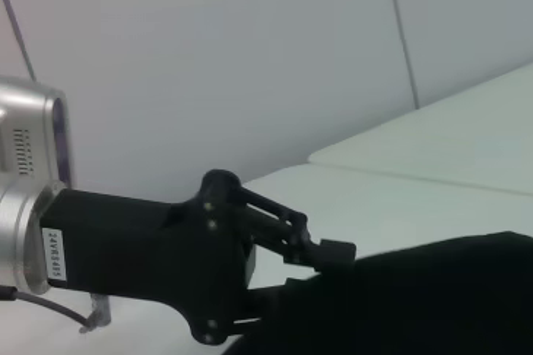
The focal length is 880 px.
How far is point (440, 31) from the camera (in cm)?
105.9
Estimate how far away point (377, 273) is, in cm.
56.5
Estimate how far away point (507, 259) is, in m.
0.55
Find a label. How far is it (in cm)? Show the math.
Pixel: (54, 253)
Edges: (51, 230), (58, 279)
Size in the image = sqrt((58 - 51)^2 + (279 - 230)^2) = 49 px
True size: about 2.5 cm
Distance = focal length * true size / size in the image = 880 * 2.5 / 49 = 44.9 cm
